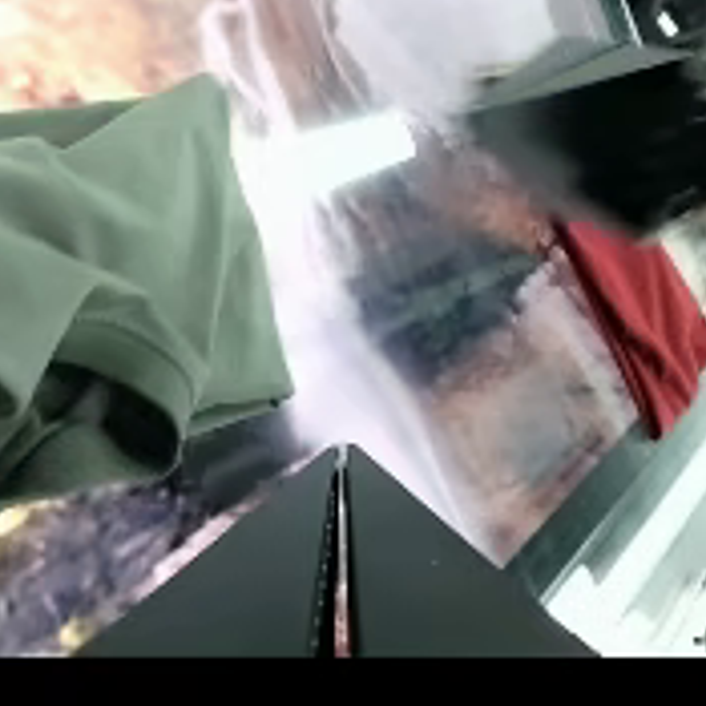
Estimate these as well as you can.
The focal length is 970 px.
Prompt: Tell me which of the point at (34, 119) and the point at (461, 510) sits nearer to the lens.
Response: The point at (34, 119)

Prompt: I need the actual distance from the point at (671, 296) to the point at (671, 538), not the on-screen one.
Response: 240 millimeters

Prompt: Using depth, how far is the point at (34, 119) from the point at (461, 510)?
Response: 412 millimeters

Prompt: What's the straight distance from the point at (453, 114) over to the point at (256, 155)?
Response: 253 millimeters

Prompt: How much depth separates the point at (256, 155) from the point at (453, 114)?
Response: 189 millimeters

